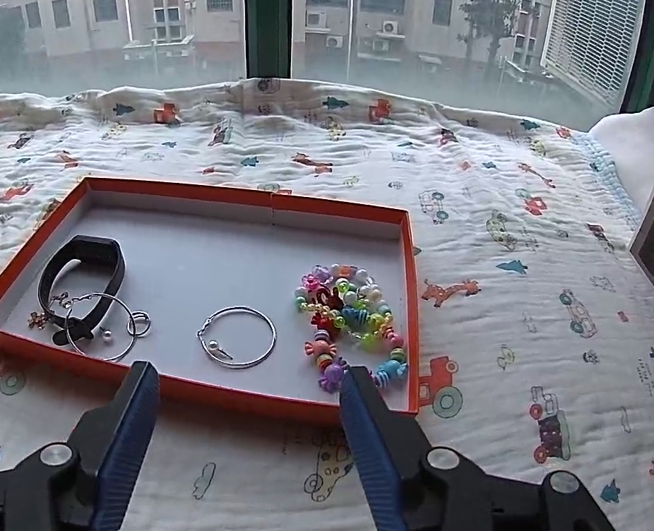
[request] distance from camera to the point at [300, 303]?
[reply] 30.4 centimeters
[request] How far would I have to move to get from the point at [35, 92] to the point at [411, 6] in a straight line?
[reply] 55.8 centimeters
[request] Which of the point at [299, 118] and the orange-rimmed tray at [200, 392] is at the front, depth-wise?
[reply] the orange-rimmed tray at [200, 392]
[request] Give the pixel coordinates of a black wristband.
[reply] [83, 262]
